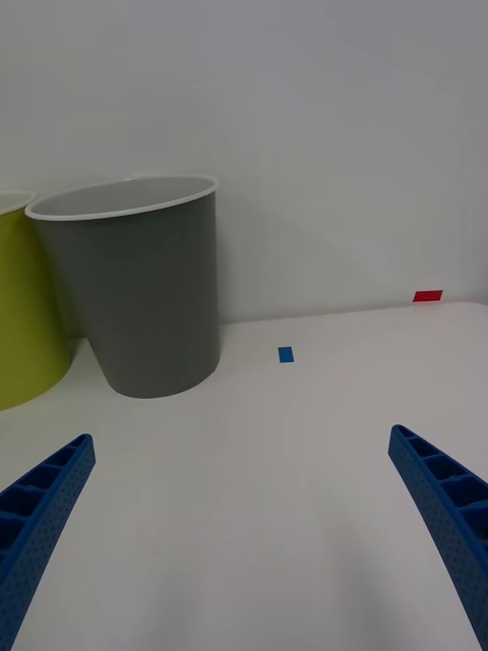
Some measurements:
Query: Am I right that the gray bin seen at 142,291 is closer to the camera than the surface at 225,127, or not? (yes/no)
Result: Yes
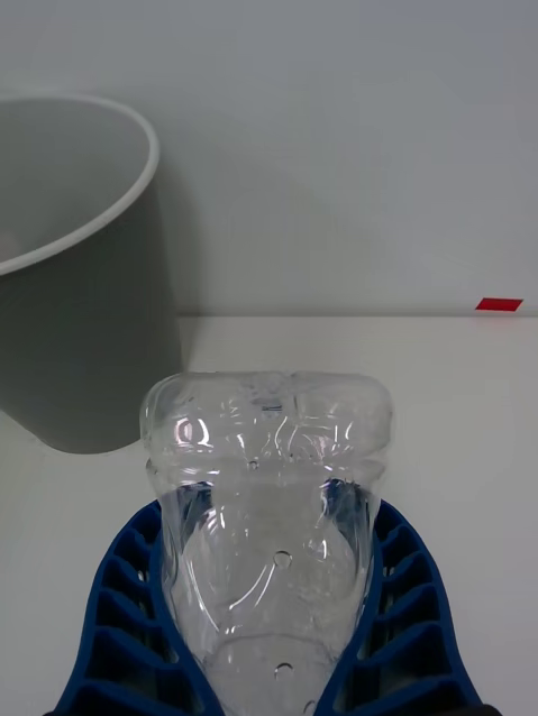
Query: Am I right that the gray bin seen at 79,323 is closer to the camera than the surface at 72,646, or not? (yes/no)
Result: Yes
